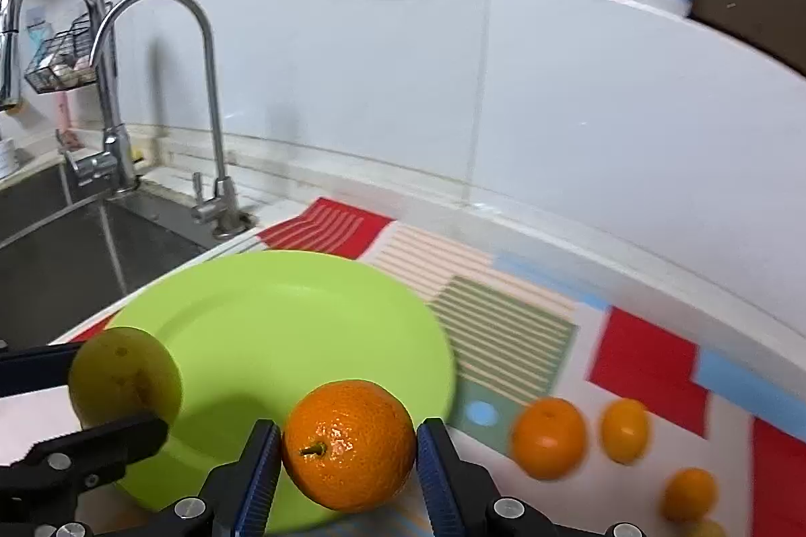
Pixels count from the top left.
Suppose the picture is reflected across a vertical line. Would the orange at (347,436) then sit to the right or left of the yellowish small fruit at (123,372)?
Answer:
left
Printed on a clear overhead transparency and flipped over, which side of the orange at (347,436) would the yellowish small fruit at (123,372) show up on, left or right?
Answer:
right
